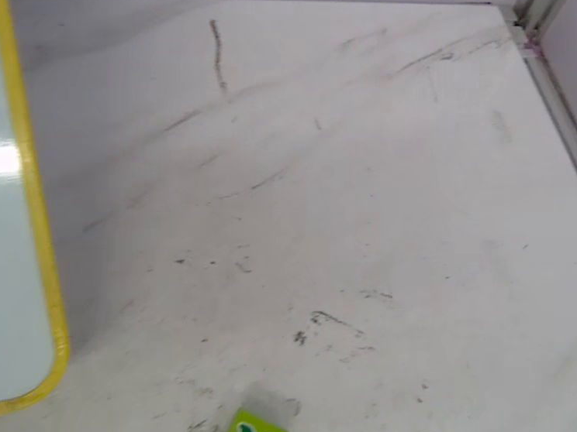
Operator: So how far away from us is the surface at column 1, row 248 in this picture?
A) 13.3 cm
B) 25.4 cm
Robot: B
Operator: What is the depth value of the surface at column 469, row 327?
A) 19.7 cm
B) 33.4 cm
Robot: B
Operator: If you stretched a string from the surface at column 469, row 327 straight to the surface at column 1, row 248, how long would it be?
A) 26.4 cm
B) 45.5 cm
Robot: A
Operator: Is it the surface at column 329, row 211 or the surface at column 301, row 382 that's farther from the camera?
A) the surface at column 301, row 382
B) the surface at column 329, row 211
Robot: B
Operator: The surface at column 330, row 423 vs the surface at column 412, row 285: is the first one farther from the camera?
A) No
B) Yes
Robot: A
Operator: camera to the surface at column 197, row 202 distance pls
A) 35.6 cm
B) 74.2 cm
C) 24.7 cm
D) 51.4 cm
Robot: A
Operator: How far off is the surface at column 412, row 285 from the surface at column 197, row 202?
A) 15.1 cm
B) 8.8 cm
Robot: A
